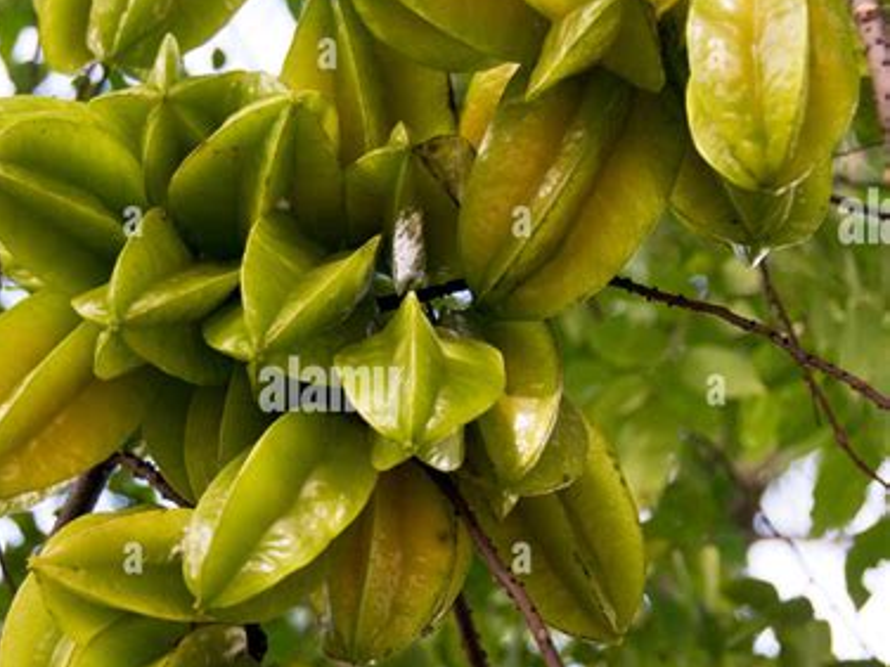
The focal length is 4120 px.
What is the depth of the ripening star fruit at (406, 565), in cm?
117.6
